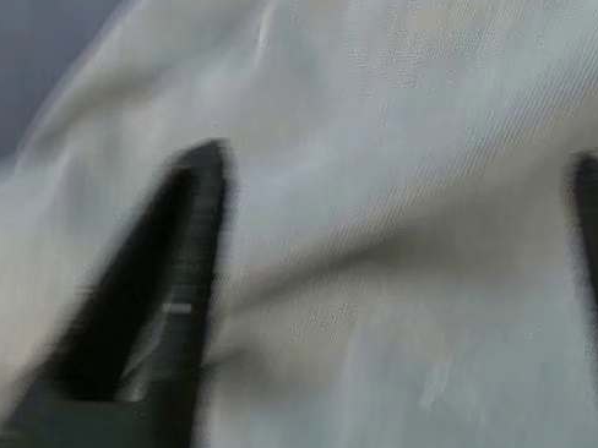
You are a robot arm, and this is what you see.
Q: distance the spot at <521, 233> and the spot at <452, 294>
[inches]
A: roughly 1.2 inches
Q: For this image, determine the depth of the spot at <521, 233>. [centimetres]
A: roughly 25.5 centimetres
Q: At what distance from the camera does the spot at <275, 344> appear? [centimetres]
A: roughly 30.0 centimetres
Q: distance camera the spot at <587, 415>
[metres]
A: roughly 0.240 metres
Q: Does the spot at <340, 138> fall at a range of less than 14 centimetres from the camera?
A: no
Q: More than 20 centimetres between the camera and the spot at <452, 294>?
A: yes
